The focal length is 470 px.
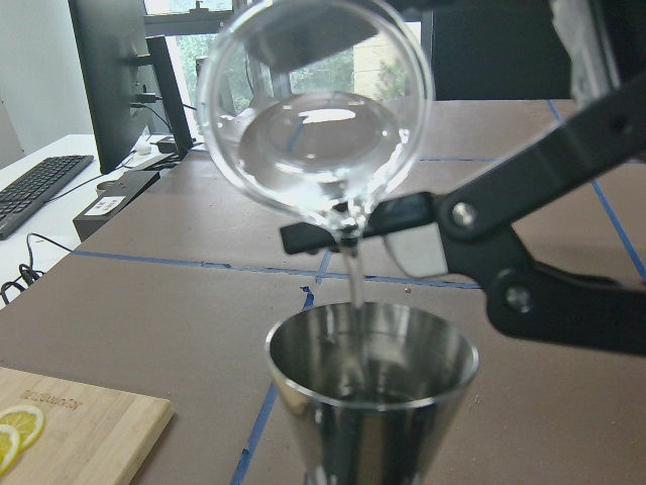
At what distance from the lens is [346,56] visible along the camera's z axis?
0.377ft

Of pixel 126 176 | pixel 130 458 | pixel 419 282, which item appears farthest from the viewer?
pixel 126 176

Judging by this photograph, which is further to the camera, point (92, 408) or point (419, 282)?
point (419, 282)

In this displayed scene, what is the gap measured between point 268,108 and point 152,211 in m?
0.758

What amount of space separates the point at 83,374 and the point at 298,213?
1.600 feet

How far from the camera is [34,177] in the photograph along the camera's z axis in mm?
1231

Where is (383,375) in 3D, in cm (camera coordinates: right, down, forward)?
(2.4, 5.3, 19.2)

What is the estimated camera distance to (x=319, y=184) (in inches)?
4.55

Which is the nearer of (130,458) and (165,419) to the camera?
(130,458)

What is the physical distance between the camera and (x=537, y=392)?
0.441m

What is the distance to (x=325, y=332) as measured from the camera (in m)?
0.193

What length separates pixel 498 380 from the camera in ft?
1.500

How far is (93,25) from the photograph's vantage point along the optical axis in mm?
825

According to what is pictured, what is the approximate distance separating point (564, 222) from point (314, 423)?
0.649 m

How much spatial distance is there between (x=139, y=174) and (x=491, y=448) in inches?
36.93

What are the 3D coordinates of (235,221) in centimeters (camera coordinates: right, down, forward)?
(-14.4, -3.8, 77.1)

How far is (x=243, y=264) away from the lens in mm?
663

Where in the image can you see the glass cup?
(314, 110)
